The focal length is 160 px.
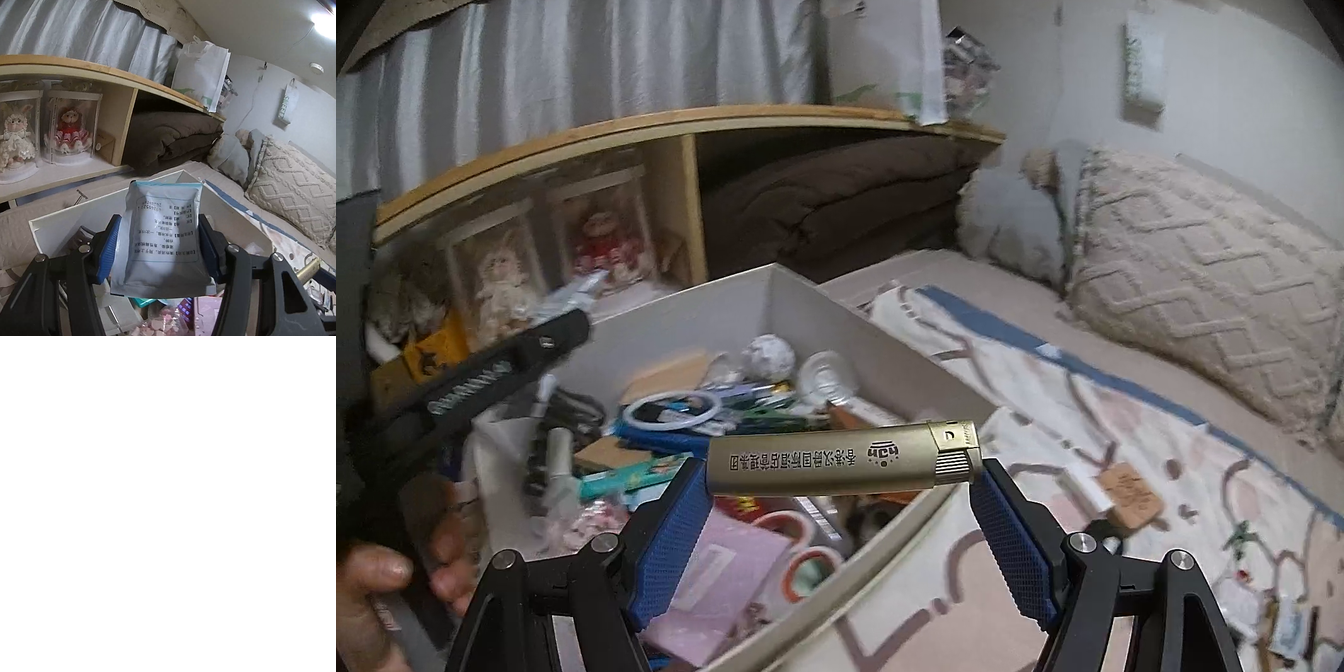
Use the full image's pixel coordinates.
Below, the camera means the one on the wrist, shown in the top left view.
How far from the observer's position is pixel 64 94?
12.36 inches

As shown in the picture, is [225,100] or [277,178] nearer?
[277,178]

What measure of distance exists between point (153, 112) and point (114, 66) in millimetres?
307

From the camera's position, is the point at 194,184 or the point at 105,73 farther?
the point at 105,73

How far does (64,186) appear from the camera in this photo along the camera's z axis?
13.80 inches

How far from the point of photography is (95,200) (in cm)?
16.3

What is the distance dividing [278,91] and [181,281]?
4.599ft

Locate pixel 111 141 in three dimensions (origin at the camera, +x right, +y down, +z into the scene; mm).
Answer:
(-170, -83, 460)

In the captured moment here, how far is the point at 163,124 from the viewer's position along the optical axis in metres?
0.51

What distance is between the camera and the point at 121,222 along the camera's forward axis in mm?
109

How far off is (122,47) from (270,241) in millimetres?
869

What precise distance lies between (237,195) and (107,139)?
0.63m

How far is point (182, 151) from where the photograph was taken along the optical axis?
2.072 feet

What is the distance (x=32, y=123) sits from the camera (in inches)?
10.73

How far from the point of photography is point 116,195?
7.55 inches

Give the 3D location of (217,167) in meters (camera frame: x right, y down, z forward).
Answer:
(0.284, -0.007, 0.888)

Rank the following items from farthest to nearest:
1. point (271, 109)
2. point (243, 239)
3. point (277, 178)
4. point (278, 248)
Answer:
point (271, 109), point (277, 178), point (278, 248), point (243, 239)
